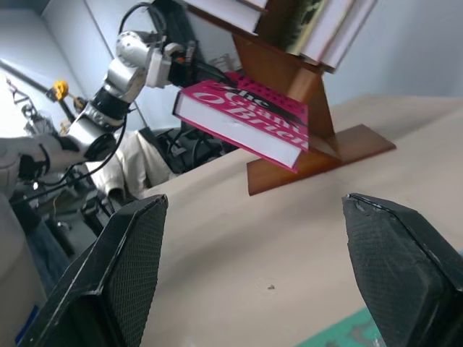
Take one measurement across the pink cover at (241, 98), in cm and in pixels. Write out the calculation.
Physical size ≈ 15.9 cm
Edge pixels: (204, 81), (308, 129)
Apparent size = √((308 - 204)² + (129 - 81)²) = 115 px
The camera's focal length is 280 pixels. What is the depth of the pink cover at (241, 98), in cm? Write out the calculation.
Distance from the camera = focal length · physical size / apparent size = 280 · 15.9 / 115 = 38.7 cm
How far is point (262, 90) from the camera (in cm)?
46.1
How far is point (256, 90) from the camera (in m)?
0.45
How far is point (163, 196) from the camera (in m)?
0.10
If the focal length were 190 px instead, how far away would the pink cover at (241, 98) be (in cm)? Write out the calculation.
Distance from the camera = focal length · physical size / apparent size = 190 · 15.9 / 115 = 26.3 cm
